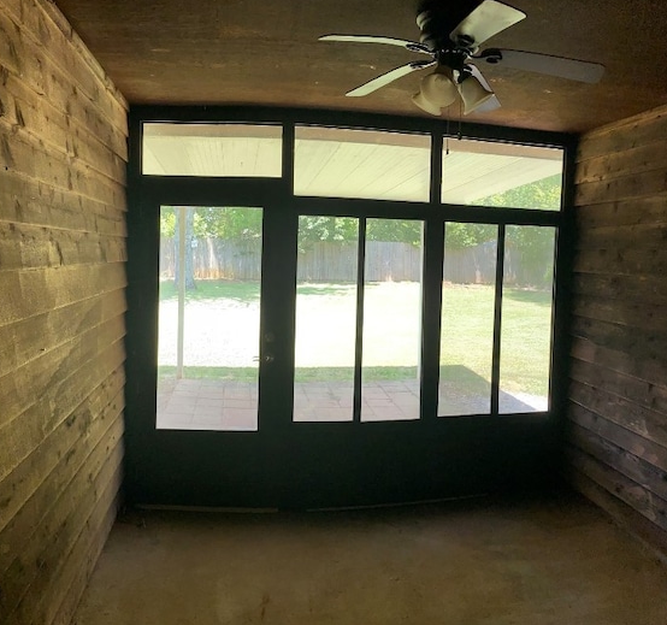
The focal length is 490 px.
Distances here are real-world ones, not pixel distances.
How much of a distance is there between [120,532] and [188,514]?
420mm

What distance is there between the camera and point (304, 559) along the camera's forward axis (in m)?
2.82

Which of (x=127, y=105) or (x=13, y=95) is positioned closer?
(x=13, y=95)

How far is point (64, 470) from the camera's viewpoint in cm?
206

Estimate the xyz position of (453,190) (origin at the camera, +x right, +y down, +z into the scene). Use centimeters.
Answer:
(83, -85, 337)

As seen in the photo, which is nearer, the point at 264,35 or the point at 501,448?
the point at 264,35

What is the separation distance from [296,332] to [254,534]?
1264 millimetres

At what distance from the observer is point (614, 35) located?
6.42 ft

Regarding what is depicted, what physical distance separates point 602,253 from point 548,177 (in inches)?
27.0

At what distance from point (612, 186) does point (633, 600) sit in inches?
95.8

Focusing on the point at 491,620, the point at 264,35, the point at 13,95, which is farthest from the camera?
the point at 491,620

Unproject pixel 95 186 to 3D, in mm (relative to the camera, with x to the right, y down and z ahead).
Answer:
(-1193, -636, 2417)

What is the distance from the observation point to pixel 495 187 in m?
3.46

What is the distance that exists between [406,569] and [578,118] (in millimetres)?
2954

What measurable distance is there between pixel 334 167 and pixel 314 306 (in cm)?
93

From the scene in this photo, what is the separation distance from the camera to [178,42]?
2094 millimetres

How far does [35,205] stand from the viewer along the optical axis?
5.59 ft

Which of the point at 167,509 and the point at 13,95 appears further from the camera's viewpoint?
the point at 167,509

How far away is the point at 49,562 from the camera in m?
1.95

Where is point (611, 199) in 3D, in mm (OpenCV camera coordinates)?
(1862, -763, 3274)

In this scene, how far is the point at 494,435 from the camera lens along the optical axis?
11.8ft

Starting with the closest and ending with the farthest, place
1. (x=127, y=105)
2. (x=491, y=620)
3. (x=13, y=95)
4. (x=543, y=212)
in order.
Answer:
(x=13, y=95) < (x=491, y=620) < (x=127, y=105) < (x=543, y=212)

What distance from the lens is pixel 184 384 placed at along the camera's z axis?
129 inches
